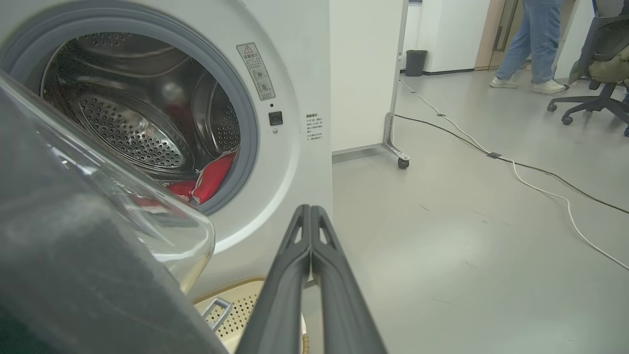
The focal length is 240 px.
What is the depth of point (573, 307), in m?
0.548
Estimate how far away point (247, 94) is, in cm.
35.5
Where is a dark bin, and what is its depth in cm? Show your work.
Location: (416, 61)
Edges: (415, 76), (417, 50)
Apparent size = sqrt((417 - 415)^2 + (76 - 50)^2) = 26 px
Actual size: about 29.5 cm
Distance from the camera = focal length * actual size / apparent size = 240 * 29.5 / 26 = 272.3 cm
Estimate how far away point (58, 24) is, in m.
0.246
